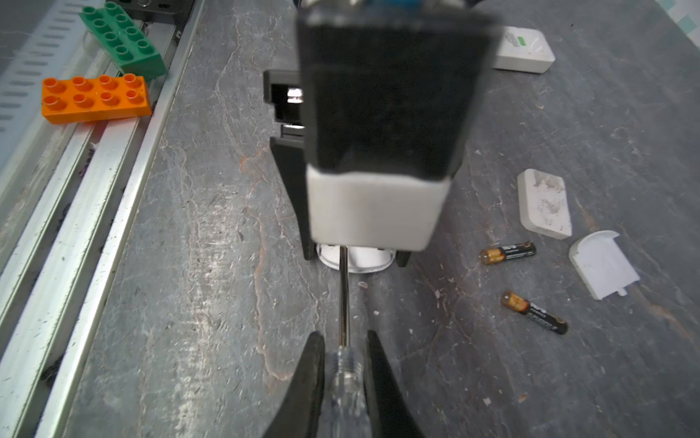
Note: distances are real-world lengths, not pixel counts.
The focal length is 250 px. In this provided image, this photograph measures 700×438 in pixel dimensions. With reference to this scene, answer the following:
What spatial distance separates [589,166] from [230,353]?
0.35 metres

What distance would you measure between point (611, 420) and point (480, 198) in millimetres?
158

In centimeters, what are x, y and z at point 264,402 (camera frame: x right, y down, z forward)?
(-4.5, 10.3, 14.0)

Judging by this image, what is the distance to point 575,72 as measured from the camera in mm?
309

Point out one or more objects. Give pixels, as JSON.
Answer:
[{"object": "clear-handled screwdriver", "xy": [343, 296]}]

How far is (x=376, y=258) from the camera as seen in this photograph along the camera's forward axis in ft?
0.56

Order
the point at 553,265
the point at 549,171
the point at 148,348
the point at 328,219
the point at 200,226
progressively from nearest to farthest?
the point at 328,219, the point at 148,348, the point at 200,226, the point at 553,265, the point at 549,171

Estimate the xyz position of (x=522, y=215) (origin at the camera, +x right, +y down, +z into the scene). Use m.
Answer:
(0.153, 0.005, 0.209)

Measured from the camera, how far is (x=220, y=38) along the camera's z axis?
250 millimetres

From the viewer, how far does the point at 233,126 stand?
0.21m

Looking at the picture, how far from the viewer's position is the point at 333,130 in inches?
1.72

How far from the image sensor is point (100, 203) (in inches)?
6.79

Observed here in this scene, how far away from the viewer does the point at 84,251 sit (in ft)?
0.52

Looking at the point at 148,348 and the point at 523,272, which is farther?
the point at 523,272

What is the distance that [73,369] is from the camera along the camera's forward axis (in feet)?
0.44

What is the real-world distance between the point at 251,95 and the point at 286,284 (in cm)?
16.4

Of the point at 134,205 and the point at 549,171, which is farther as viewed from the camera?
the point at 549,171

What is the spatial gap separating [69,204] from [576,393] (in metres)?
0.36
